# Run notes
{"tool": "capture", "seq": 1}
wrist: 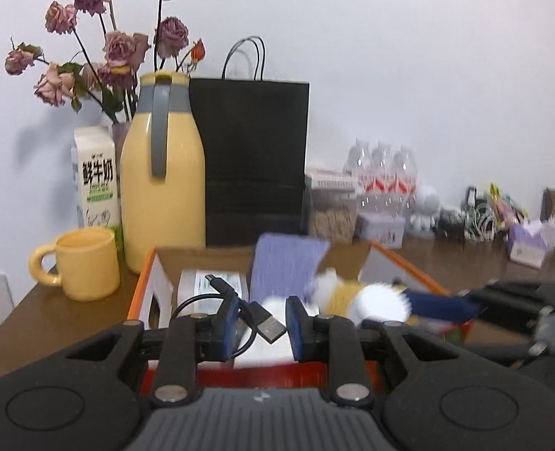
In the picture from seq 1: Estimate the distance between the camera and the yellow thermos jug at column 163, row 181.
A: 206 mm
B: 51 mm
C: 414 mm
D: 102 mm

C

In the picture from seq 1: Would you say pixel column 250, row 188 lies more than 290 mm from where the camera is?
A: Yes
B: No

A

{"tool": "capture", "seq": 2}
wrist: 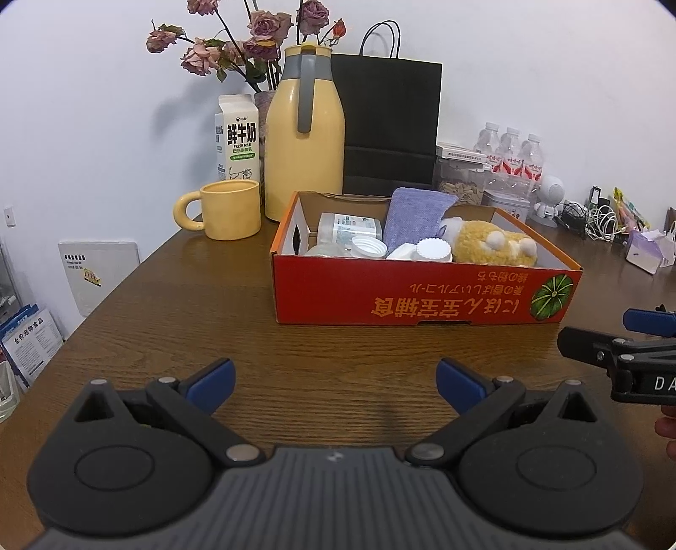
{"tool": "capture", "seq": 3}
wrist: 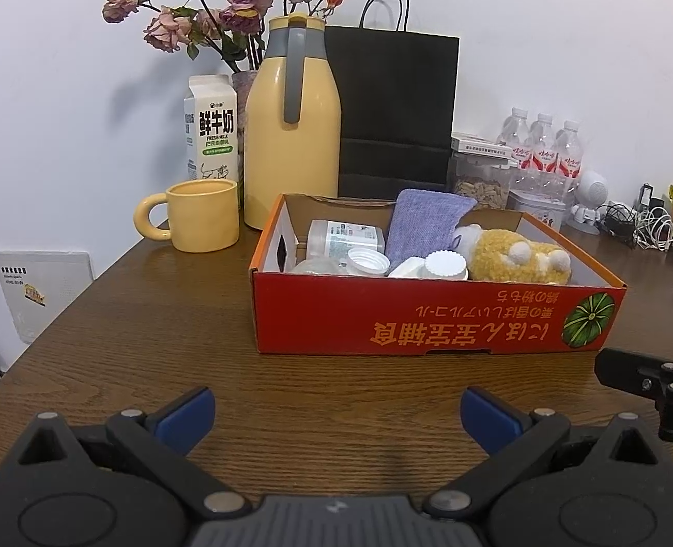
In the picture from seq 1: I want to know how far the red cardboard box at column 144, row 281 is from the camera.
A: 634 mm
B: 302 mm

B

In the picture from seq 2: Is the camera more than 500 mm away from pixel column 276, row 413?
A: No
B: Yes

A

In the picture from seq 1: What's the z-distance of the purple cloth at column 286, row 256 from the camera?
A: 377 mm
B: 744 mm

A

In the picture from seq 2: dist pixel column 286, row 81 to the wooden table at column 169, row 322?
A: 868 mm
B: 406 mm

B

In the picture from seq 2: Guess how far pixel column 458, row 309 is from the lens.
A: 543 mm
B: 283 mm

B

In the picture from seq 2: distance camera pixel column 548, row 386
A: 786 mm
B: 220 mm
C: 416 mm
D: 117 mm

B

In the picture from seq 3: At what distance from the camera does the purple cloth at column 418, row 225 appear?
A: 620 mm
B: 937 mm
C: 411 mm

C

